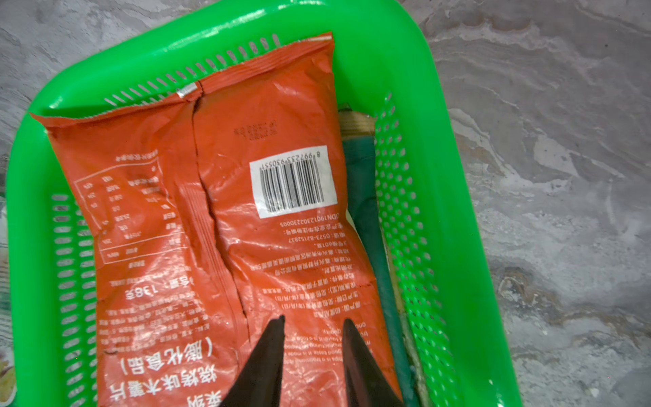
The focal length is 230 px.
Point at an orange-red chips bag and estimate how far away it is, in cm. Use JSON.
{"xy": [272, 161], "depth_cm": 13.0}
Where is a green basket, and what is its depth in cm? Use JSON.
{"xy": [385, 72], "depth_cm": 11.9}
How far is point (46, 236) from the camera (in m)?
0.146
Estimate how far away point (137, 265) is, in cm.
14.3
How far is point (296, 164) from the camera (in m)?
0.128
